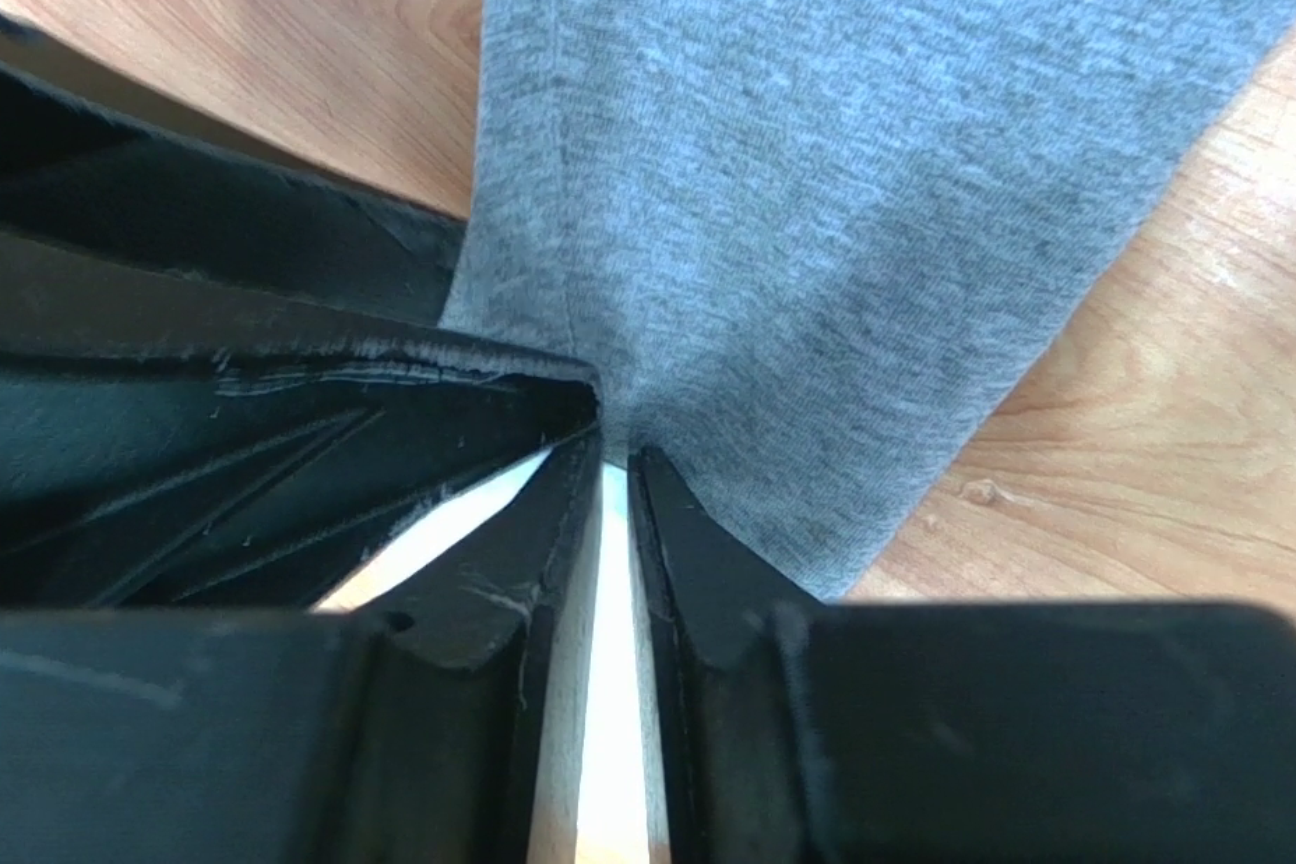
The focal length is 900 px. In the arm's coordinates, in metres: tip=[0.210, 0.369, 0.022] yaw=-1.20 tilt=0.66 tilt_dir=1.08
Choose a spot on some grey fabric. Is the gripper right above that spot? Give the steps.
Grey fabric: pixel (859, 73)
Going straight down, the gripper lands at: (611, 461)
Error right in the image ≈ 0.037 m
Error up in the image ≈ 0.063 m
Image right, in the arm's axes = (cos(yaw), sin(yaw)) = (cos(-1.20), sin(-1.20)) = (0.362, -0.932)
Image up, in the arm's axes = (-sin(yaw), cos(yaw)) = (0.932, 0.362)
Move = error right × image right + error up × image up = 0.037 × (0.362, -0.932) + 0.063 × (0.932, 0.362) = (0.072, -0.012) m
New position = tip + move = (0.210, 0.369) + (0.072, -0.012) = (0.282, 0.357) m
Distance to move = √(0.072² + (-0.012)²) = 0.073 m
Lined up (within 0.02 m)? 0.073 ≥ 0.02, so no
